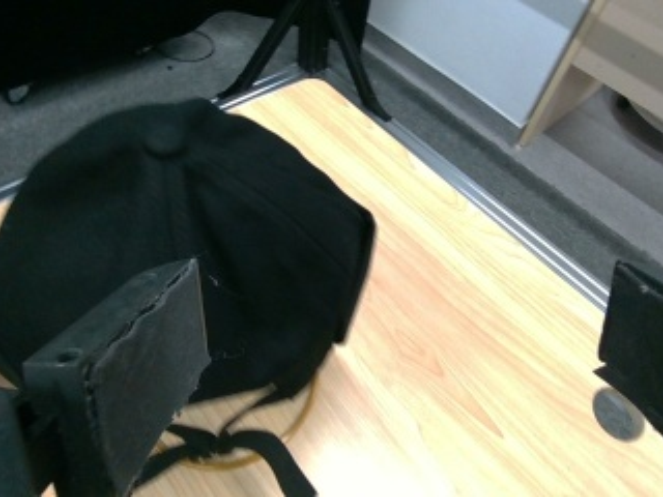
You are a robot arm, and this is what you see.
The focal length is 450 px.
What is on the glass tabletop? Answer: The tabletop has a wood-grain surface, not glass.
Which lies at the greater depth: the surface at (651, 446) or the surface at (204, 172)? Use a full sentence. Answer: Depth comparison of the surface at (651, 446) and the surface at (204, 172): the farther is the surface at (651, 446).
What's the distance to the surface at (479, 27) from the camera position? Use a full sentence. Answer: The surface at (479, 27) appears at a camera distance of 1368 millimeters.
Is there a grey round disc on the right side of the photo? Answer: Yes, there is a grey round disc on the right.
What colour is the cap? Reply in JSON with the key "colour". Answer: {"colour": "black"}
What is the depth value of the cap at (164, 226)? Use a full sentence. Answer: Seen from the camera, the cap at (164, 226) lies at a depth of 178 millimeters.
